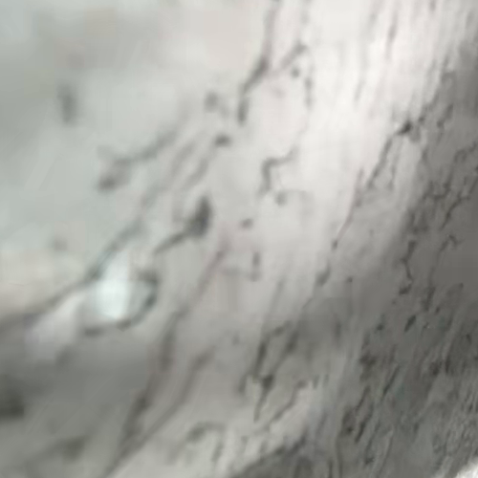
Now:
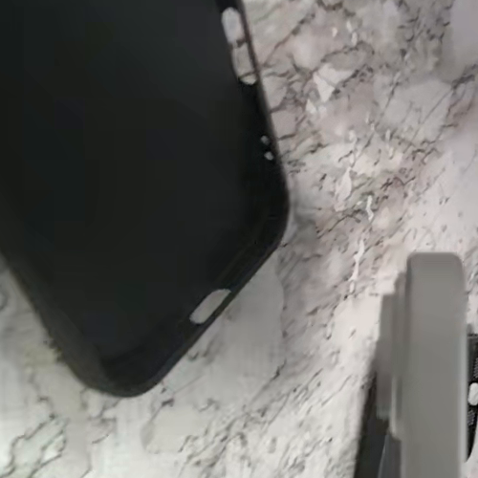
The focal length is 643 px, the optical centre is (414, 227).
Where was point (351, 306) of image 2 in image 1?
out of view
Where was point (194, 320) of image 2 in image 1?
out of view
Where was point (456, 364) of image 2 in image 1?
moved
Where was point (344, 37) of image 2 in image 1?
out of view
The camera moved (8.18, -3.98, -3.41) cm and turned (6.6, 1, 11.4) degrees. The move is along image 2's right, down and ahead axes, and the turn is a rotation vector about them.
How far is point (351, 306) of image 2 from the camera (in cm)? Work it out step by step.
Same point in image 1: out of view, so can't triangulate
Depth by eye: about 25.2 cm
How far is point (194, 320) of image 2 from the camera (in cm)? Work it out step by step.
Same point in image 1: out of view, so can't triangulate
Depth by eye: about 16.4 cm
